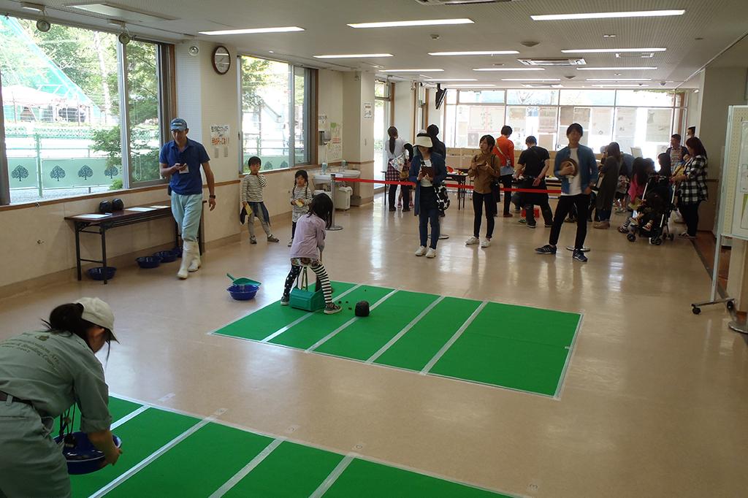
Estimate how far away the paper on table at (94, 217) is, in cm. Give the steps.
Opposite edges: (73, 217), (111, 217)
Actual size ~ 41.9 cm
Apparent size = 111 - 73 = 38 px
Focal length ~ 630 px
Depth = focal length * actual size / apparent size = 630 * 41.9 / 38 = 694.7 cm
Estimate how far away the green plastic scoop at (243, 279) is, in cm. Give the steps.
Opposite edges: (226, 275), (261, 283)
Actual size ~ 36.9 cm
Apparent size = sqrt((261 - 226)**2 + (283 - 275)**2) = 36 px
Depth = focal length * actual size / apparent size = 630 * 36.9 / 36 = 645.8 cm
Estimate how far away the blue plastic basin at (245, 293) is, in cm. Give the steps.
Opposite edges: (227, 289), (259, 288)
Actual size ~ 32.2 cm
Apparent size = sqrt((259 - 227)**2 + (289 - 288)**2) = 32 px
Depth = focal length * actual size / apparent size = 630 * 32.2 / 32 = 633.9 cm
